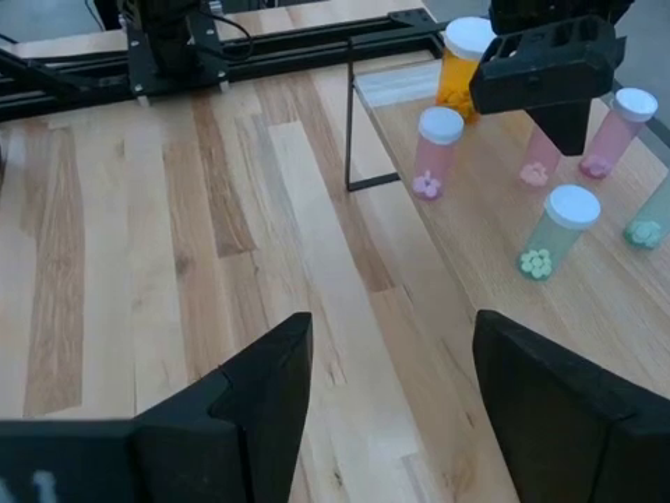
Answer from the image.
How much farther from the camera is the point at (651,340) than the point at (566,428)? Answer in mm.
About 189 millimetres

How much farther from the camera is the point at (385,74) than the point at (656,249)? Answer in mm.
About 108 millimetres

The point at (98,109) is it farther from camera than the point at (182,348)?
Yes

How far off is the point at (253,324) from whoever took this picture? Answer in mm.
About 425 millimetres

